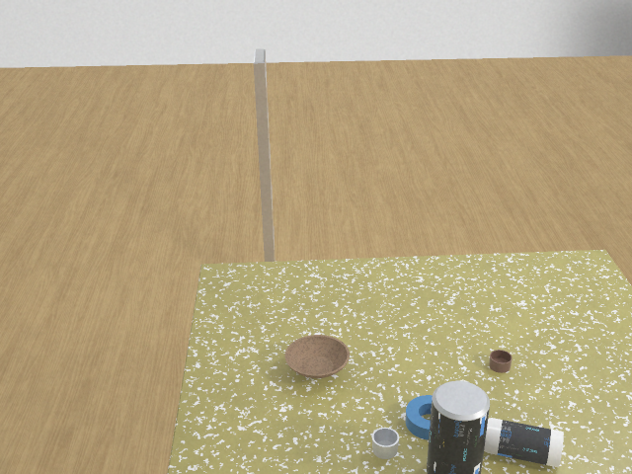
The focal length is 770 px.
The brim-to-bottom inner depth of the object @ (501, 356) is 1.3 cm.
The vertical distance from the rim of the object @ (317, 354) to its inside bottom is 2.1 cm.
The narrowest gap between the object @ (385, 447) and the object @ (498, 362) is 20.8 cm.
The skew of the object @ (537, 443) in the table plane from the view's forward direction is 72°.
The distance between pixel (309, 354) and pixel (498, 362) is 27.3 cm.
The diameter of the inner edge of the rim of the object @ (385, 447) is 3.0 cm.
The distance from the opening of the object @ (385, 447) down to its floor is 2.0 cm.
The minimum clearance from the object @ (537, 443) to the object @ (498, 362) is 13.0 cm.
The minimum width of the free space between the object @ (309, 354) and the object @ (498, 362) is 20.3 cm.
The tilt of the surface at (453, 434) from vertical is 0°.
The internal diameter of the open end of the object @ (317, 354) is 8.6 cm.
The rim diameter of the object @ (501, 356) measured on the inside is 2.9 cm.
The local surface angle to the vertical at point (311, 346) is 45°.
